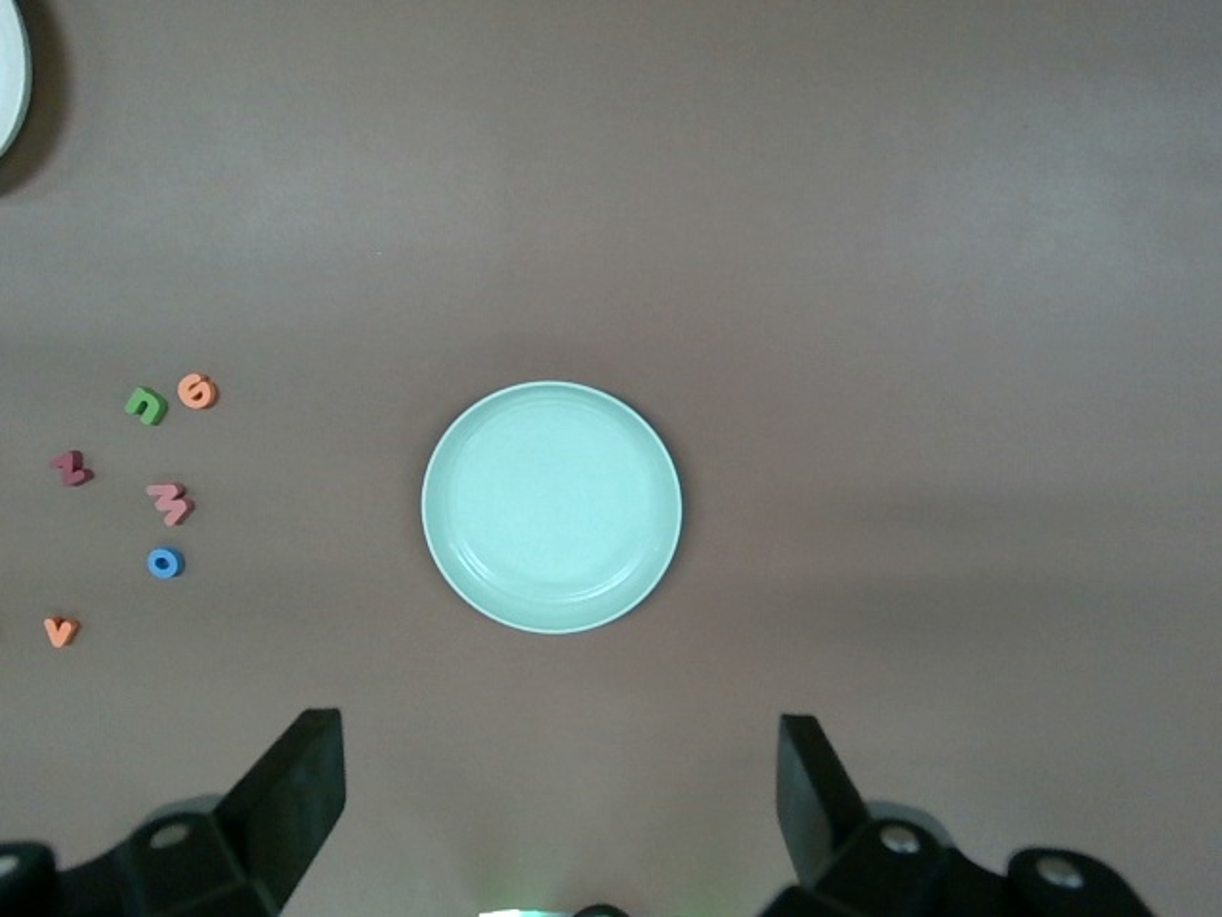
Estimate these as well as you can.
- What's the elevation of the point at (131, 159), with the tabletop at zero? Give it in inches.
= 0.0
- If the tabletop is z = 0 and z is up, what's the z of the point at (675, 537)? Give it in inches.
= 0.9
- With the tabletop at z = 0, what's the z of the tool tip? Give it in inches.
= 16.6
